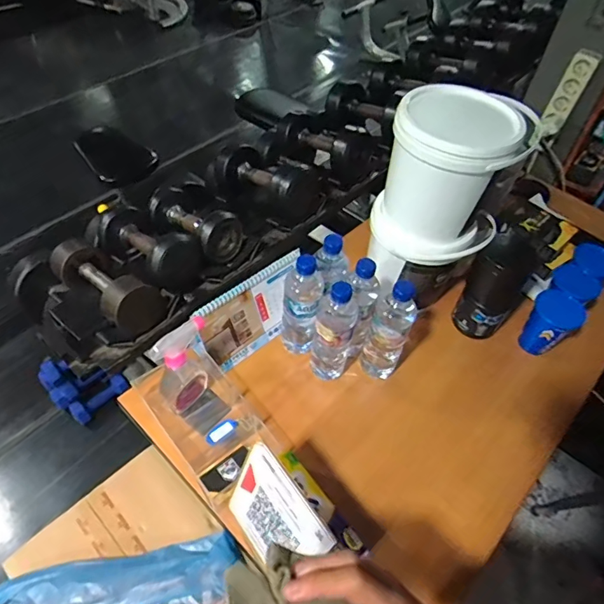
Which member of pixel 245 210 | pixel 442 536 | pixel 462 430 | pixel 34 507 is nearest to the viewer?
pixel 442 536

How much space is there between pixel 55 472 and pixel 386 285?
4.617ft

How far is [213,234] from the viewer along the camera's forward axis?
0.909 metres

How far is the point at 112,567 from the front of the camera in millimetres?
668

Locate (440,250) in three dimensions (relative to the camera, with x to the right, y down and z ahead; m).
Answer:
(0.246, -0.091, 0.816)

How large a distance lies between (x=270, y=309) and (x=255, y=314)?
36mm

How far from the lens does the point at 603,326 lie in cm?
114.5

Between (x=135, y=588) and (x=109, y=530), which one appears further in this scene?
(x=109, y=530)

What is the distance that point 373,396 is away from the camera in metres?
0.836

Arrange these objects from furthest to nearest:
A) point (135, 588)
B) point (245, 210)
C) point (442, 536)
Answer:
1. point (245, 210)
2. point (442, 536)
3. point (135, 588)

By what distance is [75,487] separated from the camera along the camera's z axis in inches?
64.21

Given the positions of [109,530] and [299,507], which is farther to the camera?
[109,530]

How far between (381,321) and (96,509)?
0.559 m

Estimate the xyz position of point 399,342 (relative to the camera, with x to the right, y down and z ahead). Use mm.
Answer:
(161, 67, 759)

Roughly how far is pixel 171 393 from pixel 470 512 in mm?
522

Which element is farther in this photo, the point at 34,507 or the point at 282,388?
the point at 34,507

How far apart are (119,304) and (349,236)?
30.31 inches

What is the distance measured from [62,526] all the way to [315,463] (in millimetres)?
416

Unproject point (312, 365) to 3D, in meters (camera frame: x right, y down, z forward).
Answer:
(0.019, 0.116, 0.836)

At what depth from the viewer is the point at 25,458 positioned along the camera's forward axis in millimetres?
1624

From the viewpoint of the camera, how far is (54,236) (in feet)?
7.079

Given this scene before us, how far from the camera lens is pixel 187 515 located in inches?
29.80

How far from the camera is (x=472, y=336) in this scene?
93.5cm
